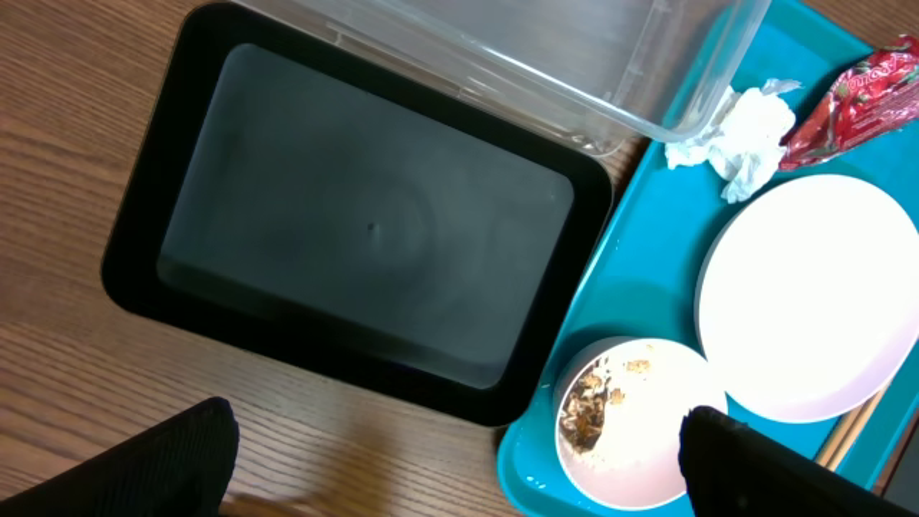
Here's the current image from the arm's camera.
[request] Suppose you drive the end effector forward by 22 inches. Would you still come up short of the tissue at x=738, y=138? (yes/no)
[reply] no
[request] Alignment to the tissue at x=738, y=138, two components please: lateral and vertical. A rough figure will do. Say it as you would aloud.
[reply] seven inches right, then zero inches up
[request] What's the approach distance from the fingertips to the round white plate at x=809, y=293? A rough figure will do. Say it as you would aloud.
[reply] nine inches
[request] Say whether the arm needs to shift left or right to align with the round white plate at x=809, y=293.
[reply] right
